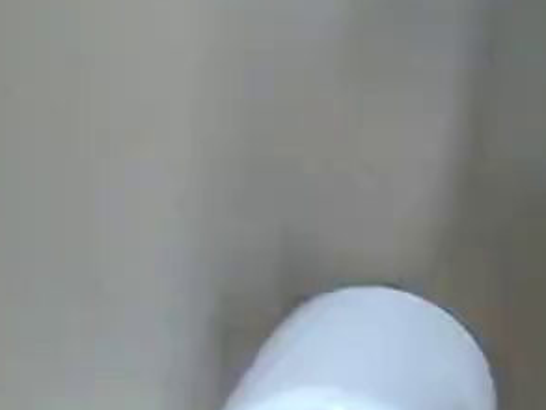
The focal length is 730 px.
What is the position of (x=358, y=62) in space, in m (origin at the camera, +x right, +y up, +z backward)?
(0.026, 0.042, -0.217)

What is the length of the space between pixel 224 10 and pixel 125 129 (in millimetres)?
47

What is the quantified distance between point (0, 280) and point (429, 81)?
5.88 inches

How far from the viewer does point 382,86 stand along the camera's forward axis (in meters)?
0.216

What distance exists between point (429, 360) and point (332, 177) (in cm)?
7.2

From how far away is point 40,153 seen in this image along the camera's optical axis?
0.242 meters

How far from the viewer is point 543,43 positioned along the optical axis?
20.4 cm

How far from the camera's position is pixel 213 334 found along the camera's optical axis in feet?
0.753

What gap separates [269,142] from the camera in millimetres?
224

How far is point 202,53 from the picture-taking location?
22.9cm

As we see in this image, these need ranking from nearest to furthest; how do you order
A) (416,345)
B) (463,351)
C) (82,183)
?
(416,345)
(463,351)
(82,183)

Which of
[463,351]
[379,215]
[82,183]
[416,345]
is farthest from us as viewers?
[82,183]

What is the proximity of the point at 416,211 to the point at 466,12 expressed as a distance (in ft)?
0.197

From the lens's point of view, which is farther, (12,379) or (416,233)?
(12,379)

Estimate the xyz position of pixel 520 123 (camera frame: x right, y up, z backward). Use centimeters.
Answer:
(7.2, 2.4, -20.6)

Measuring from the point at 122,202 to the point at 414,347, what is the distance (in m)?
0.110

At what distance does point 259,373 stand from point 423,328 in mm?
51

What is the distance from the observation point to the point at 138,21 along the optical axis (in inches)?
9.20

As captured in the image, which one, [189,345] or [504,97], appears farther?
[189,345]

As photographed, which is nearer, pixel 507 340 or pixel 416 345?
pixel 416 345

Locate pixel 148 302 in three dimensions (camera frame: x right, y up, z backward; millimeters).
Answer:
(-38, -31, -235)

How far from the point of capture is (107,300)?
0.780 ft

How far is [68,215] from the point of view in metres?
0.240
